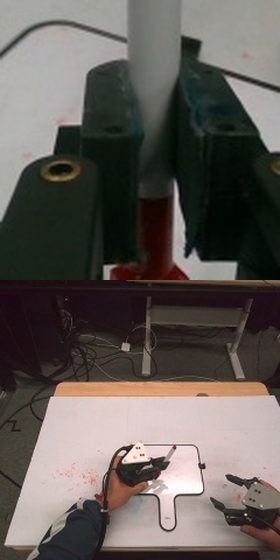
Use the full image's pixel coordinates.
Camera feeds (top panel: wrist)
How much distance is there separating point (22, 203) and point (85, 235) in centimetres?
1.2

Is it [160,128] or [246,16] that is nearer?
[160,128]

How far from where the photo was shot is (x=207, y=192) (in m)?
0.080

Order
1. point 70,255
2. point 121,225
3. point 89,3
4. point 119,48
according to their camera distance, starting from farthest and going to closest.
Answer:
point 89,3, point 119,48, point 121,225, point 70,255

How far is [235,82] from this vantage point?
21.2 cm

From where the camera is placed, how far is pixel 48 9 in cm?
25.0

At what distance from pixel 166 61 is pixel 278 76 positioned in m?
0.146

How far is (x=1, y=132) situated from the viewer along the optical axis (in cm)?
18.0

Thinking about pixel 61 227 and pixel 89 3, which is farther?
pixel 89 3

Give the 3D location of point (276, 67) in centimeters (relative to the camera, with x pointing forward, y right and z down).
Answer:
(22.8, 6.6, -3.5)

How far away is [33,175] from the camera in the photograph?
7.3 cm

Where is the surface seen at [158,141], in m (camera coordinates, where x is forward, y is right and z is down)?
(0.096, 0.004, 0.000)

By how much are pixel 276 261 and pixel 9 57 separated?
0.172 m

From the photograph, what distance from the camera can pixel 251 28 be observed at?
0.250 m

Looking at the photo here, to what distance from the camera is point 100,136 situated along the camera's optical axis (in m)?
0.077

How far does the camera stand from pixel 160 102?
94 mm

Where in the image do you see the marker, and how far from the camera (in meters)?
(154, 35), 0.089 meters
